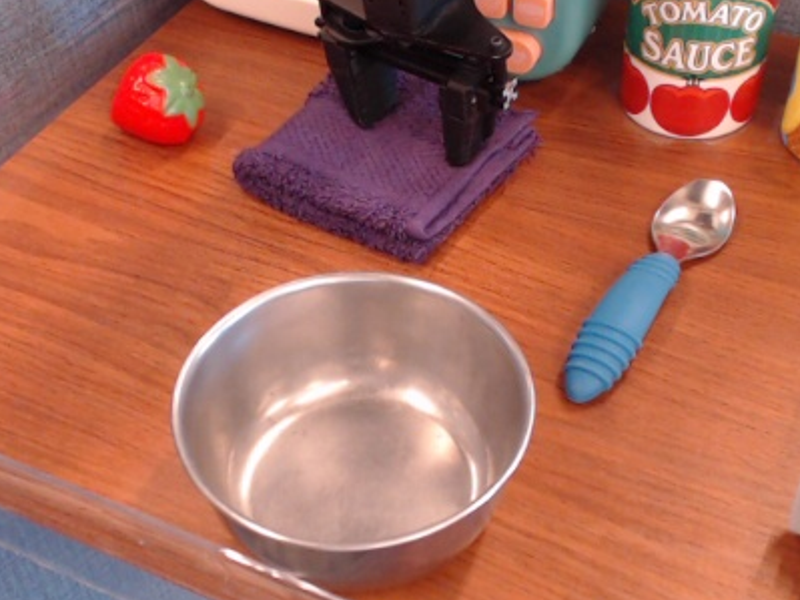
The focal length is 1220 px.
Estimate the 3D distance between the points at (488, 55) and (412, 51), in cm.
4.8
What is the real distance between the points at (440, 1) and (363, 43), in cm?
4.8
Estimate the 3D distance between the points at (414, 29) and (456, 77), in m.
0.03
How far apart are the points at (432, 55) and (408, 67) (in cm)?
1.4
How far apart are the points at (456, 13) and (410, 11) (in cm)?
2.5
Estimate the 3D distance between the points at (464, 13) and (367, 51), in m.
0.05
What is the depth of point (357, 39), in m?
0.54
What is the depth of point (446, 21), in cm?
50.2
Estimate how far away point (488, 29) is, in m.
0.50
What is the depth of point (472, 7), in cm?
50.6
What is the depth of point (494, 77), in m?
0.50
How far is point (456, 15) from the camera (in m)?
0.50
